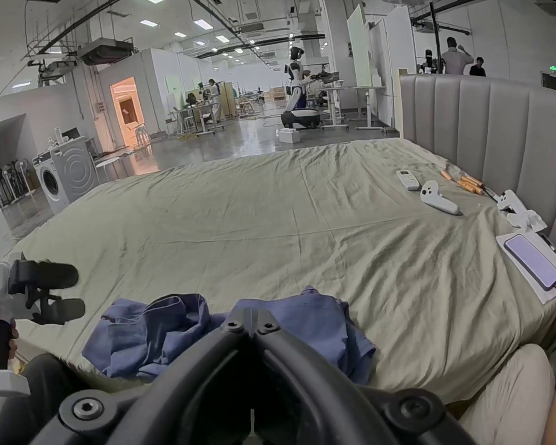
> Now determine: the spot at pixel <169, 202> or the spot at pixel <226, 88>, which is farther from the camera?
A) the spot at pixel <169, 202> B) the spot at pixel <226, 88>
B)
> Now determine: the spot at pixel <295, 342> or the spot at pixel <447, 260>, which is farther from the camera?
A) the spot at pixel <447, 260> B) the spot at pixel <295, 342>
A)
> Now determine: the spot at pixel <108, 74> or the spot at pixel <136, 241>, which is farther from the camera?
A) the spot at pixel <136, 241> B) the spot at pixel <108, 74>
B)
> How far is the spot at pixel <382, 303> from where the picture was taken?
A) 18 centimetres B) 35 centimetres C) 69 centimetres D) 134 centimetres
B)
